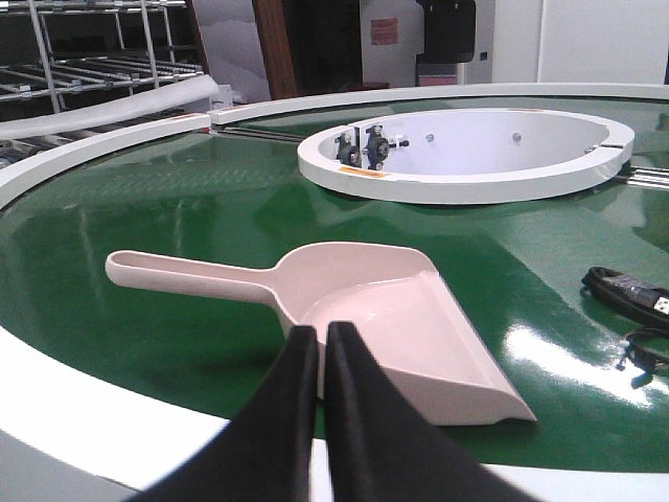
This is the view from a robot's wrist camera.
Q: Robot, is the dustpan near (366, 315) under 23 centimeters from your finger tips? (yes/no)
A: no
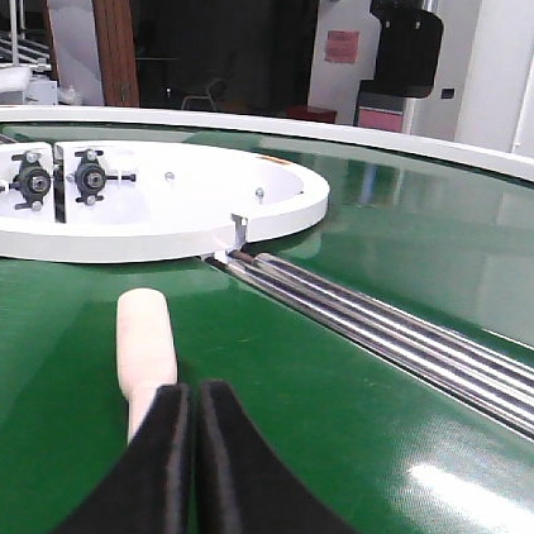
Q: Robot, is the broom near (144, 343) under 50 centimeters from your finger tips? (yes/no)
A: yes
